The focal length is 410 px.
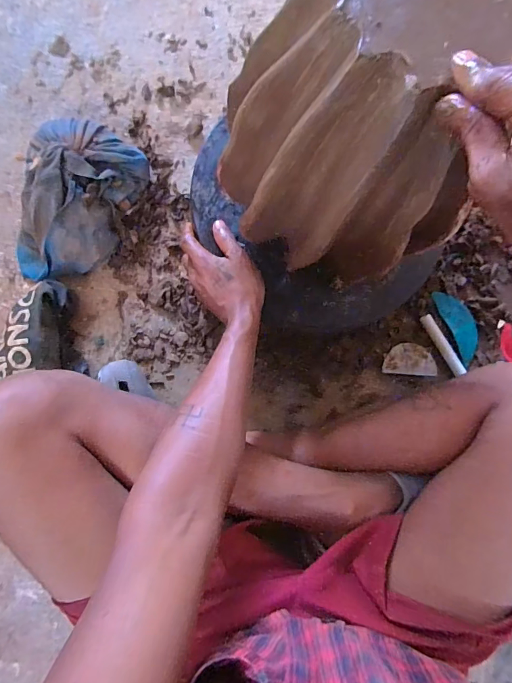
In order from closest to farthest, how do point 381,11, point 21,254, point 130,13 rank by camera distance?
point 381,11
point 21,254
point 130,13

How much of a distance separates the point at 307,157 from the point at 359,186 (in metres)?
0.050

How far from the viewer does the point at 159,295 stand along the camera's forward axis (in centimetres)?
59.6

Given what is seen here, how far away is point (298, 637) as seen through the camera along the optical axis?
0.341 meters

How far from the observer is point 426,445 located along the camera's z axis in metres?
0.489

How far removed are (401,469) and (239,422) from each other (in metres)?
0.226

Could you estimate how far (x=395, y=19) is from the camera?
10.23 inches

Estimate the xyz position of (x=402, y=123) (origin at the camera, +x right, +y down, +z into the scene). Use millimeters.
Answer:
(92, -138, 267)

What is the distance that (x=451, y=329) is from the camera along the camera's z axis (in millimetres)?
636

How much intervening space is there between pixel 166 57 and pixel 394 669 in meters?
0.820

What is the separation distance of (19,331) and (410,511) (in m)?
0.536

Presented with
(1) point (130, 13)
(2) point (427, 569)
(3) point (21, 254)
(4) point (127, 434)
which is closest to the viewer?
(4) point (127, 434)

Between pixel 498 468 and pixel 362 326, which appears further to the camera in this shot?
pixel 362 326

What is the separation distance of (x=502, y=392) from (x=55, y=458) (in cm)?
48.3

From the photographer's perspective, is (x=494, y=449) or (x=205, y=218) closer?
(x=494, y=449)

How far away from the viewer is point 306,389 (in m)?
0.611

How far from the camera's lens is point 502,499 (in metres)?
0.464

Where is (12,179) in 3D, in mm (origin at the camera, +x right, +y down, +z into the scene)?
(-365, -241, 600)

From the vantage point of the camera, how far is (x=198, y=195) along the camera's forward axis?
535 millimetres

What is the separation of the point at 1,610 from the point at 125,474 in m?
0.360

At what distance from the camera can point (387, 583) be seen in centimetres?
45.9

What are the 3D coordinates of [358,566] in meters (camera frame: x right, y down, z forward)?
(0.115, 0.254, 0.464)

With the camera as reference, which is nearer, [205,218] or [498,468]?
[498,468]
